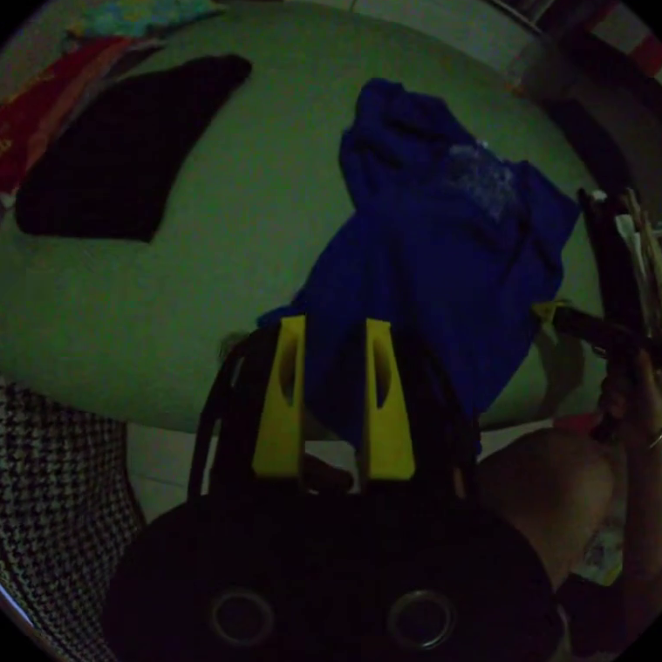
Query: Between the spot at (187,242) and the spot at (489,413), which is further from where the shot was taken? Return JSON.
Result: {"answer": "spot at (489,413)"}
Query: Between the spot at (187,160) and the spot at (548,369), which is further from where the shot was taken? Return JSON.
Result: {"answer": "spot at (548,369)"}
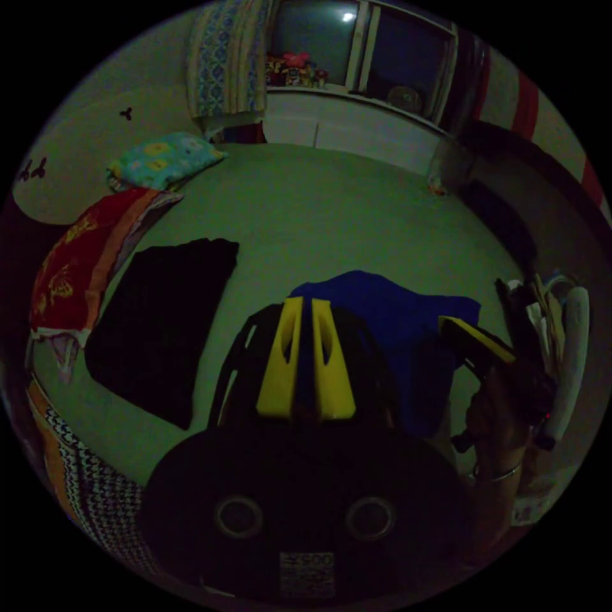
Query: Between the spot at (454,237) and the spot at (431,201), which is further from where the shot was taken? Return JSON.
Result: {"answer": "spot at (431,201)"}
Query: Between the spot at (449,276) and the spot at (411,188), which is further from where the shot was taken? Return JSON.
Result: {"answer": "spot at (411,188)"}
